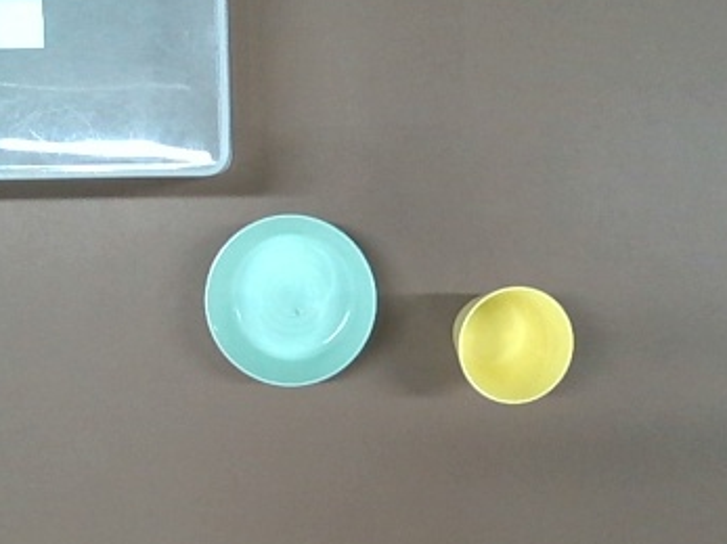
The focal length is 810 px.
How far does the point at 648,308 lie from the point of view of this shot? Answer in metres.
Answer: 0.620 m
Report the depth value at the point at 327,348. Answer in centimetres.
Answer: 59.9 cm
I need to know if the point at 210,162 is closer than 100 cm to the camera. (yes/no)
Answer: yes
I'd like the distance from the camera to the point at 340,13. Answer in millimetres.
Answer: 600 mm
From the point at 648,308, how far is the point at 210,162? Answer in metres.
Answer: 0.345 m
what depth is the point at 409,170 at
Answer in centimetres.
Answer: 60.8 cm
